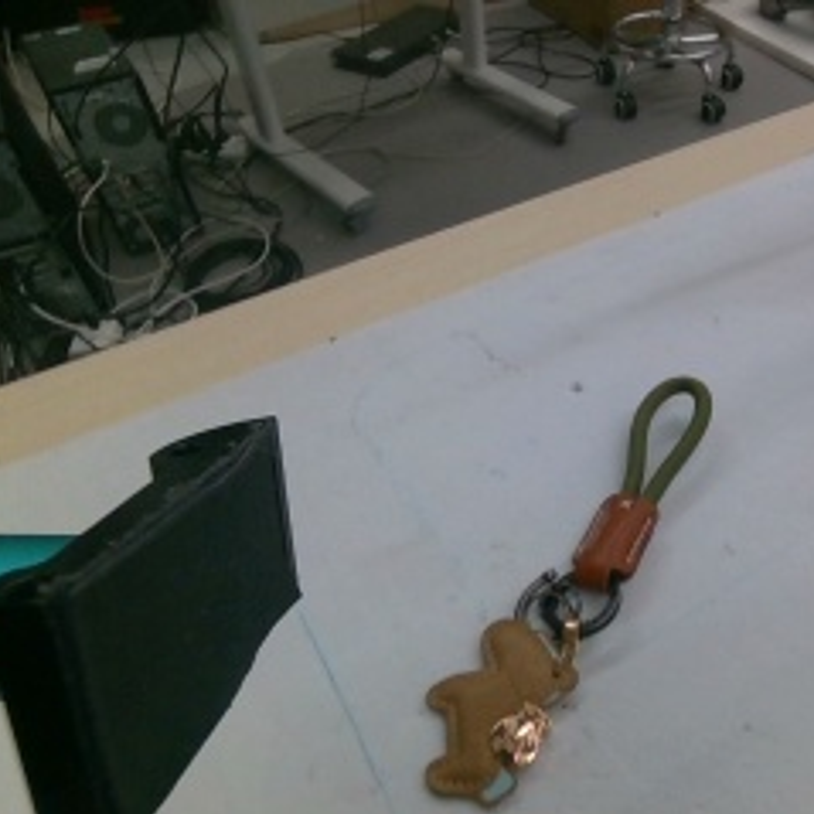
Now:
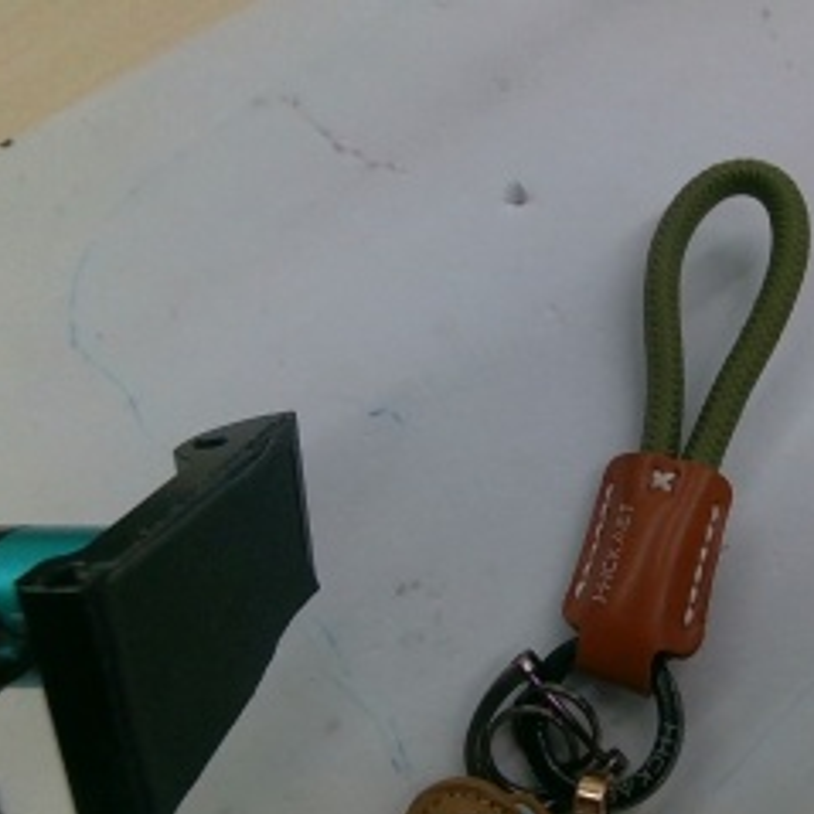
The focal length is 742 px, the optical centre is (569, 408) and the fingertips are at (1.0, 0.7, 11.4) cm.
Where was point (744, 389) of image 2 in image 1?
[672, 472]
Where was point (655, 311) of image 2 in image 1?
[634, 438]
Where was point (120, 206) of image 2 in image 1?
[383, 371]
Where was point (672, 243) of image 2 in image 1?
[647, 409]
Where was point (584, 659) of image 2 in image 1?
[578, 577]
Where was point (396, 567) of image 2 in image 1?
[493, 537]
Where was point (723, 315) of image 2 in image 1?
[671, 448]
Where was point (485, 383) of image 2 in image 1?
[549, 465]
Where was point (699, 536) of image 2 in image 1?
[640, 528]
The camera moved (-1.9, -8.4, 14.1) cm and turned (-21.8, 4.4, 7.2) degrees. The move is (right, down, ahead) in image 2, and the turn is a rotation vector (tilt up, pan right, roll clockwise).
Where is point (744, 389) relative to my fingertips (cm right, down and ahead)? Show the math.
Match in image 1: (672, 472)
Lens distortion: small
With the camera's turn undone = (672, 472) rotated by (21.8, -4.4, -7.2) degrees = (606, 174)
Shift in y = 174 - 389 = -215 px
Pixels from centre = 174 - 408 = -234 px
Depth = (focal length * move down - pixels from centre * move ahead) / shift = (742 * (-8.4) - (-234) * 14.1) / (-215) = (-6232.8 - (-3299.4)) / (-215) = -2933.4 / (-215) = 13.6 cm
Right of the camera = (x - centre x) * depth / focal length = (744 - 569) * 13.6 / 742 = 3.2 cm
Down from the camera = (y - centre y) * depth / focal length = (389 - 408) * 13.6 / 742 = -0.3 cm
Offset = (right, down, depth) - fingertips = (3.2, -0.3, 13.6) - (1.0, 0.7, 11.4) = (2.2, -1.0, 2.2) cm
Between the fingers? no
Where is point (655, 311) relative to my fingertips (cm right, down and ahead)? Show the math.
Match in image 1: (634, 438)
Lens distortion: small
With the camera's turn undone = (634, 438) rotated by (21.8, -4.4, -7.2) degrees = (563, 141)
Shift in y = 141 - 311 = -170 px
Pixels from centre = 141 - 408 = -267 px
Depth = (focal length * move down - pixels from centre * move ahead) / shift = (742 * (-8.4) - (-267) * 14.1) / (-170) = (-6232.8 - (-3764.7)) / (-170) = -2468.1 / (-170) = 14.5 cm
Right of the camera = (x - centre x) * depth / focal length = (655 - 569) * 14.5 / 742 = 1.7 cm
Down from the camera = (y - centre y) * depth / focal length = (311 - 408) * 14.5 / 742 = -1.9 cm
Offset = (right, down, depth) - fingertips = (1.7, -1.9, 14.5) - (1.0, 0.7, 11.4) = (0.7, -2.6, 3.1) cm
Between the fingers? no
